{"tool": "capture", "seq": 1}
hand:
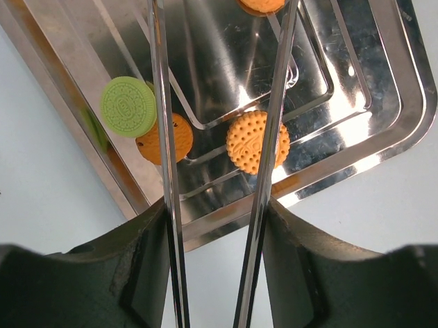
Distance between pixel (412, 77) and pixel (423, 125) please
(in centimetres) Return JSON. {"answer_cm": 3.8}
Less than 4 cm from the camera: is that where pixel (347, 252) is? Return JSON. {"answer": false}
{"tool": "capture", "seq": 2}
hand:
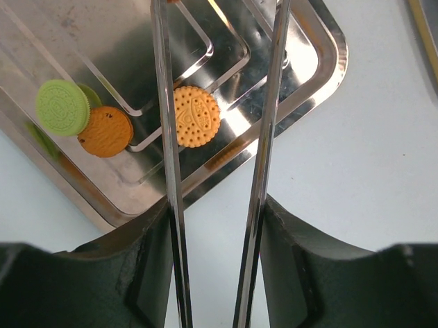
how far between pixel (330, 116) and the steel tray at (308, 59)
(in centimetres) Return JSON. {"answer_cm": 5.1}
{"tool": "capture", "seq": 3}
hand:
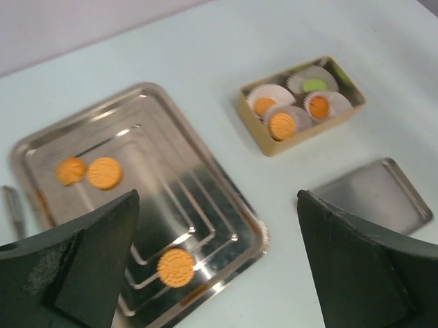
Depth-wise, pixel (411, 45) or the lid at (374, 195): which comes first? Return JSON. {"answer": "lid at (374, 195)"}
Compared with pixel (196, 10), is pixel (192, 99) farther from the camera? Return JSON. {"answer": false}
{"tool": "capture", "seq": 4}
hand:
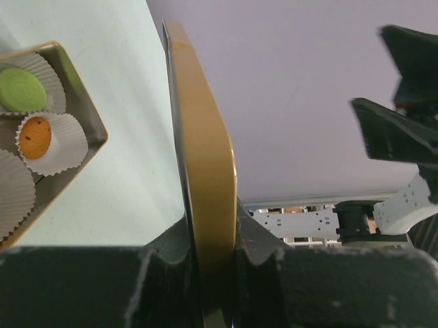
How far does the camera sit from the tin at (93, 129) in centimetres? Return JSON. {"answer_cm": 31.9}
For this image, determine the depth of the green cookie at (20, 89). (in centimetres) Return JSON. {"answer_cm": 26.0}
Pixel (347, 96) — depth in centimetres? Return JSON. {"answer_cm": 73.8}
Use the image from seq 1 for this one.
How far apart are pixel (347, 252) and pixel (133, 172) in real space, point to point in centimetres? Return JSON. {"answer_cm": 18.8}
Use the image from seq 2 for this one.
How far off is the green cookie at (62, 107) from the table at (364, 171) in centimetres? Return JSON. {"answer_cm": 26.2}
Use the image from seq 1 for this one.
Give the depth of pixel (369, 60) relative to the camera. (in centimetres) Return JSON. {"answer_cm": 20.3}
